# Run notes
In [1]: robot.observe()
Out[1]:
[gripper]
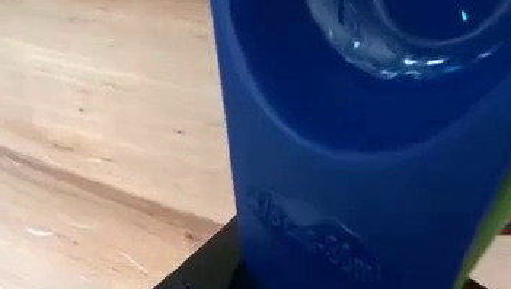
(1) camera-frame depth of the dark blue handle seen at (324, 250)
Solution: 6.8 cm
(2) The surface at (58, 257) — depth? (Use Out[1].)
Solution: 20.5 cm
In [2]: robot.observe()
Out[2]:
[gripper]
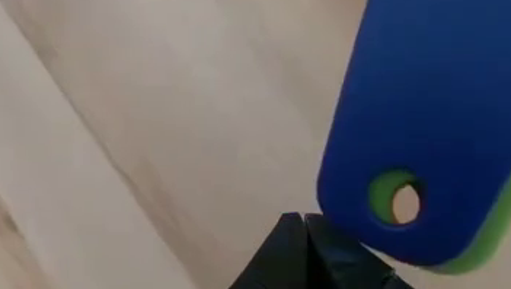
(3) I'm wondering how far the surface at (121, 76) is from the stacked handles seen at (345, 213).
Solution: 10.9 cm
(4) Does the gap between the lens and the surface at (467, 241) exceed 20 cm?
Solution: no
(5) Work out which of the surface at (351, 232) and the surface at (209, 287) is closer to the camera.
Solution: the surface at (351, 232)
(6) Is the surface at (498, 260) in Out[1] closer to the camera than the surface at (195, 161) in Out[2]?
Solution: yes
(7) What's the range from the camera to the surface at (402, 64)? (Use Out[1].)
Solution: 6.3 cm
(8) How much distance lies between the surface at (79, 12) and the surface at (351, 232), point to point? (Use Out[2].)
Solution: 13.9 cm
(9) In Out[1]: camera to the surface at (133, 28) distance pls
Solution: 15.6 cm
